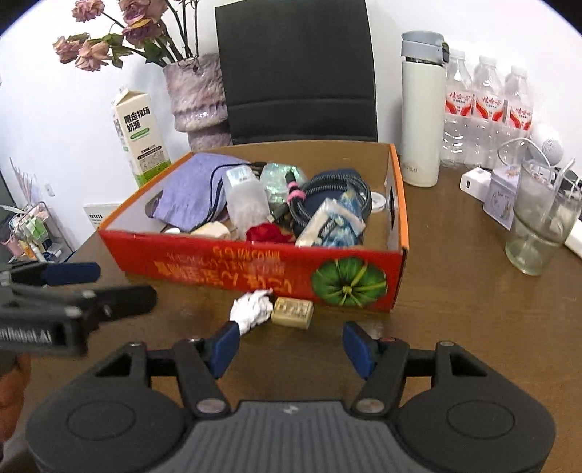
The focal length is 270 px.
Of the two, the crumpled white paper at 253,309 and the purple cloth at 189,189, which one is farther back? purple cloth
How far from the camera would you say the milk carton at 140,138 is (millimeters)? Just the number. 412
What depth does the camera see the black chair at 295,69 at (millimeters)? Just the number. 338
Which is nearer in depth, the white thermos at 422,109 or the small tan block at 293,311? small tan block
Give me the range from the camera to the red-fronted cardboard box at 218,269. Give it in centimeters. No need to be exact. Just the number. 23
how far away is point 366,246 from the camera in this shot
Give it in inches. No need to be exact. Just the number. 11
